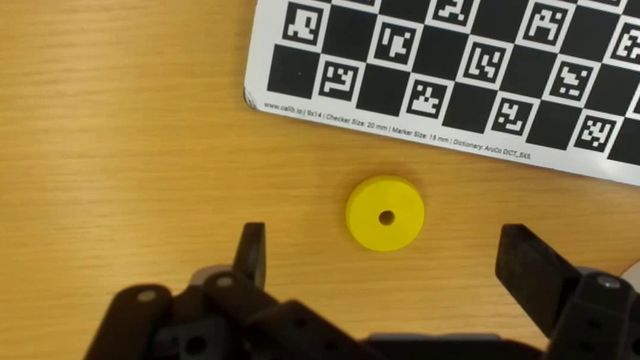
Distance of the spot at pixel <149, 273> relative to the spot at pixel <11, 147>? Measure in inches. 3.4 inches.
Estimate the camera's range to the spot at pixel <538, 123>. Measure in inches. 7.8 inches.
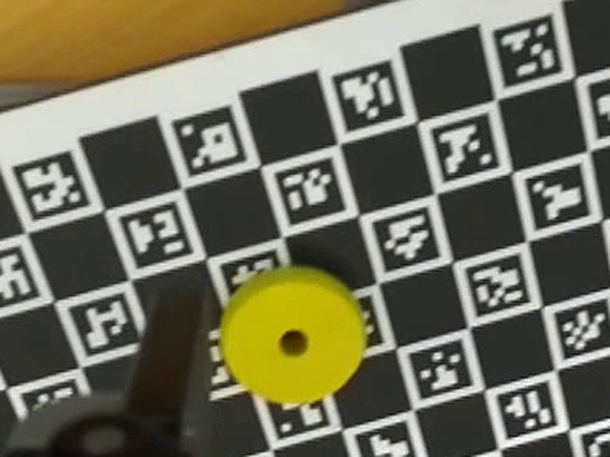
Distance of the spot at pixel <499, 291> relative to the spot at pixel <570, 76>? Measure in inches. 2.4 inches.
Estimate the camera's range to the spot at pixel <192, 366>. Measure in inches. 5.3 inches.
